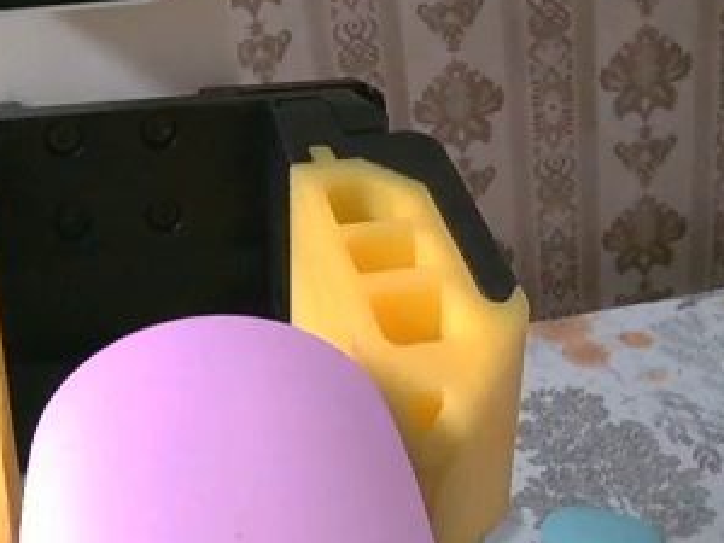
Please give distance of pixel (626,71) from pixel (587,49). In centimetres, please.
3.6 cm.

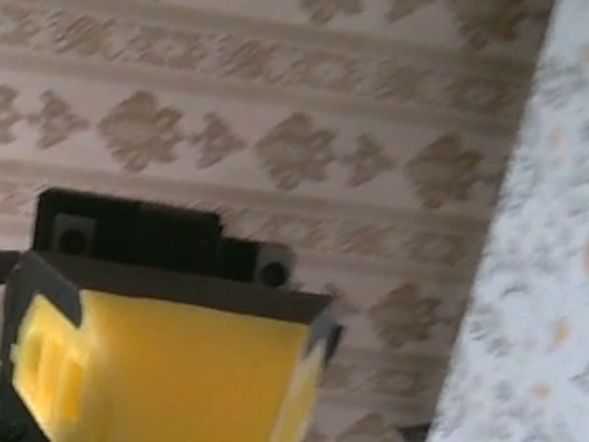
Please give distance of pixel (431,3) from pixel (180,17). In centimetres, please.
20.8 cm.

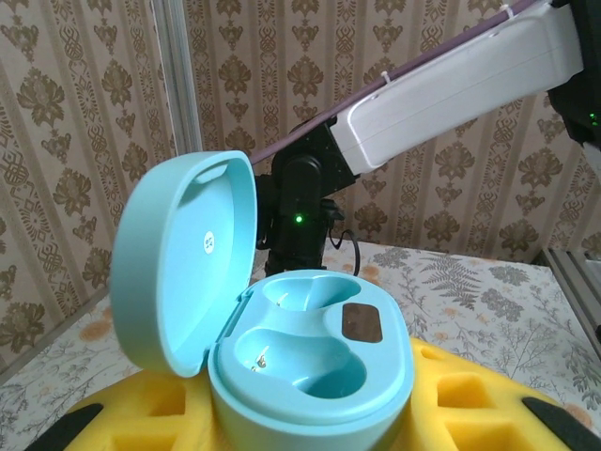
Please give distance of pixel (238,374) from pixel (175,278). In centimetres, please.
2.5 cm.

